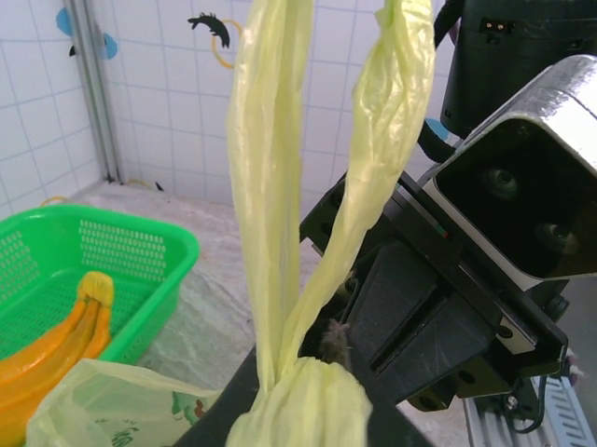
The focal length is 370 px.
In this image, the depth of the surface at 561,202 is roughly 8 cm.
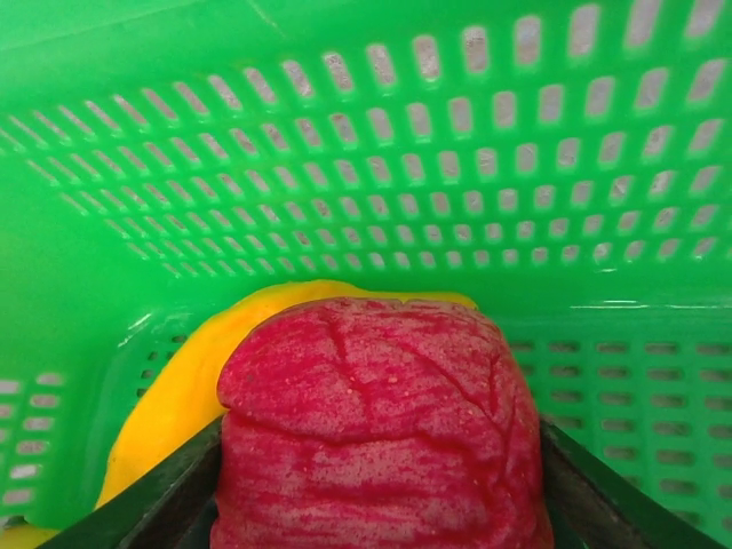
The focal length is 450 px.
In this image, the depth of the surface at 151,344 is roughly 16 cm.
